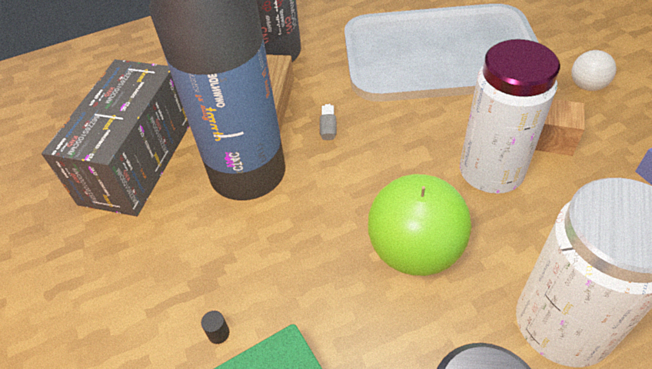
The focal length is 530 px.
Operator: how far is it the jar near column 508, row 114 to the cap near column 215, row 327
Robot: They're about 275 millimetres apart.
Operator: Quick one: depth of the surface at column 293, row 108?
Robot: Approximately 578 millimetres.
Operator: How far from the camera would you say the cap near column 215, row 327 is?
Robot: 399 millimetres from the camera.
Operator: For this image, determine the depth of the block near column 562, row 127.
Robot: Around 491 millimetres.
Operator: Which of these is closer to the viewer: the surface at column 640, row 178 or the jar near column 508, row 114?
Robot: The jar near column 508, row 114 is the nearer one.
Operator: Is the surface at column 254, row 28 at less than 200 millimetres from the camera? True or false?
Robot: false
